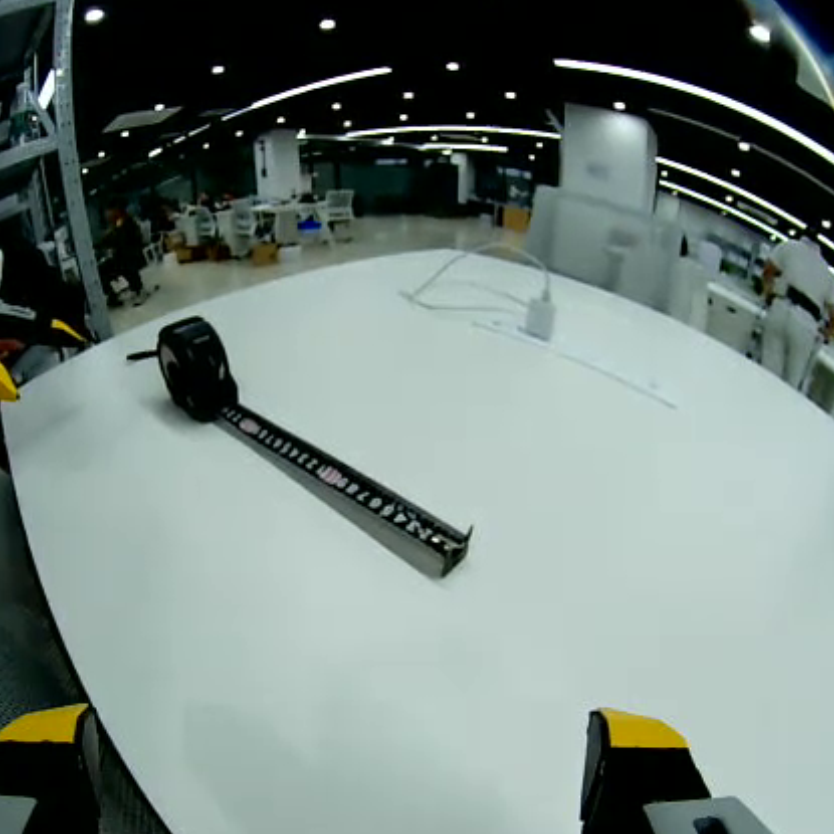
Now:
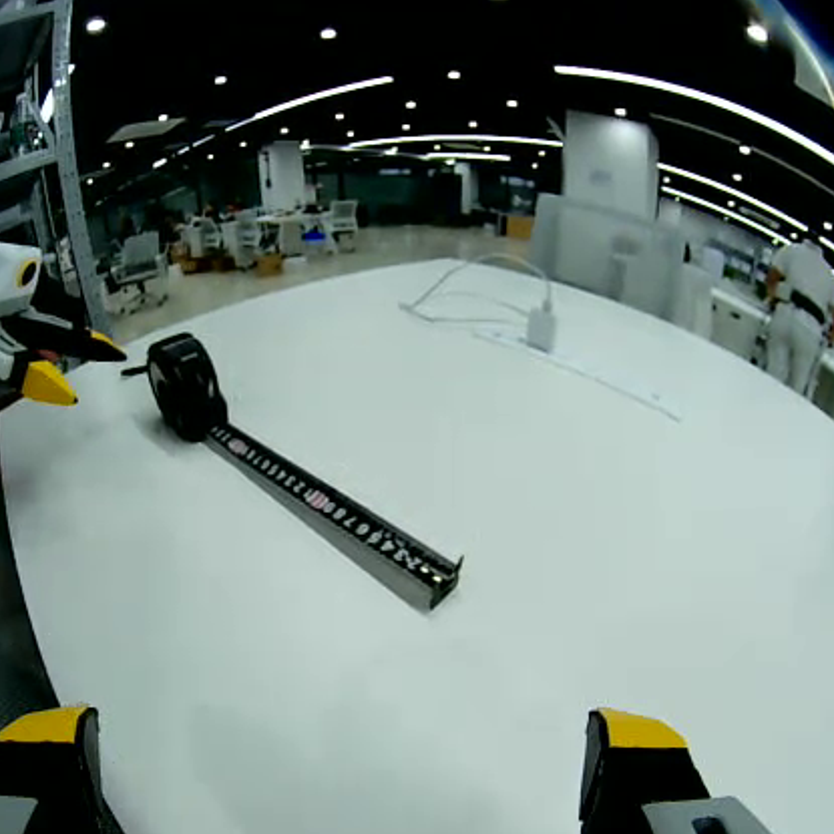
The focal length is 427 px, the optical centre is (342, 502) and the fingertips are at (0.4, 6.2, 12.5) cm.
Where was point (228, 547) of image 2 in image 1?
[243, 521]
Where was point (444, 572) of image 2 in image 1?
[454, 541]
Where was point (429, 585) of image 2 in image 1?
[440, 554]
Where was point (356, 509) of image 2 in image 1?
[369, 484]
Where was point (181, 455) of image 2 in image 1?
[193, 434]
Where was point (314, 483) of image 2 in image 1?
[326, 460]
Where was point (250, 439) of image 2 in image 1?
[261, 419]
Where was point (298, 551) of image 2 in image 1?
[308, 526]
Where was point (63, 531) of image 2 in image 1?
[76, 511]
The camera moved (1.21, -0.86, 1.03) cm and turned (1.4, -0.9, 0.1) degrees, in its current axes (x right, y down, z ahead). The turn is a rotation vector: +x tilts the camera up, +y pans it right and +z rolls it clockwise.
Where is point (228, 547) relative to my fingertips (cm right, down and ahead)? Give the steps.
In image 1: (243, 521)
Lens distortion: too large to triangulate
Estimated depth ≈ 25.3 cm
Right of the camera ≈ -7.0 cm
Down from the camera ≈ 2.8 cm
From the fingertips = (right, down, depth) - fingertips = (-7.0, 2.8, 25.3) - (0.4, 6.2, 12.5) = (-7.4, -3.4, 12.8) cm
Between the fingers? no
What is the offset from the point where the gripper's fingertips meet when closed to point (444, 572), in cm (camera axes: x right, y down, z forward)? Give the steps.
In image 1: (454, 541)
Lens distortion: small
Corrected for the turn = (454, 541) rotated by (-1.4, 0.9, -0.1) degrees = (462, 552)
Disparity in y = 552 - 572 = -20 px
Pixels from centre = 552 - 502 = 50 px
Depth = (focal length × move down - pixels from centre × move ahead) / disparity = (427 × (-0.86) - 50 × 1.03) / (-20) = (-367.22 - 51.5) / (-20) = -418.72 / (-20) = 20.9 cm
Right of the camera = (x - centre x) × depth / focal length = (444 - 342) × 20.9 / 427 = 5.0 cm
Down from the camera = (y - centre y) × depth / focal length = (572 - 502) × 20.9 / 427 = 3.4 cm
From the fingertips = (right, down, depth) - fingertips = (5.0, 3.4, 20.9) - (0.4, 6.2, 12.5) = (4.6, -2.8, 8.4) cm
Between the fingers? no
